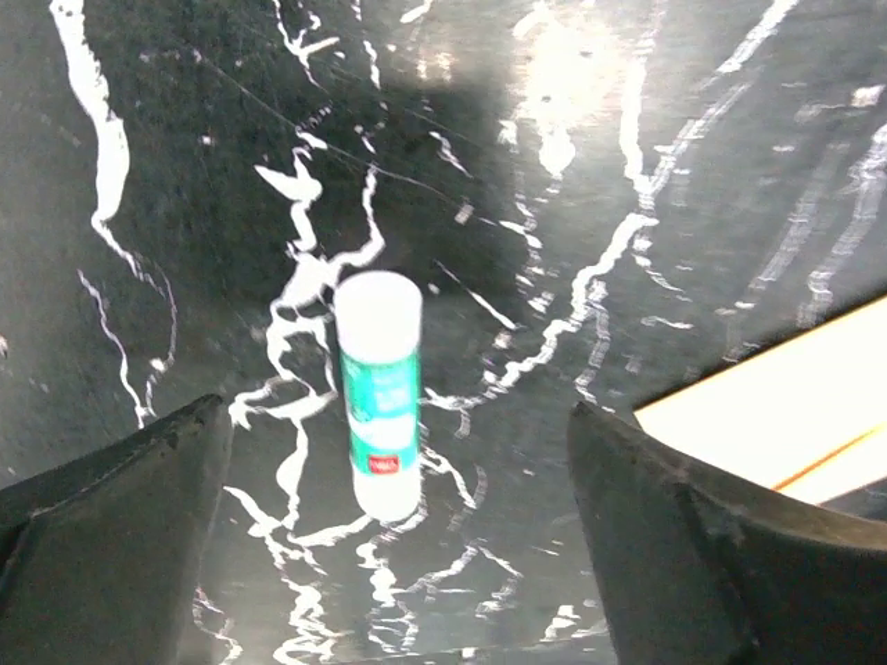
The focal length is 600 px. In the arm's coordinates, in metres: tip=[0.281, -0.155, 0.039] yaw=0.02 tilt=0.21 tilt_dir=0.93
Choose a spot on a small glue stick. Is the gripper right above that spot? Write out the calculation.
Small glue stick: pixel (377, 297)
Where the gripper would land: (394, 403)
Offset right in the picture ≈ -0.002 m
Offset up in the picture ≈ 0.026 m
Picture right, in the arm's axes = (cos(yaw), sin(yaw)) = (cos(0.02), sin(0.02)) = (1.000, 0.020)
Picture up, in the arm's axes = (-sin(yaw), cos(yaw)) = (-0.020, 1.000)
Move = offset right · picture right + offset up · picture up = -0.002 · (1.000, 0.020) + 0.026 · (-0.020, 1.000) = (-0.003, 0.026) m
Target = tip + move = (0.281, -0.155) + (-0.003, 0.026) = (0.278, -0.129) m
Distance to move = √((-0.003)² + 0.026²) = 0.026 m
Lined up (within 0.02 m)? 0.026 ≥ 0.02, so no
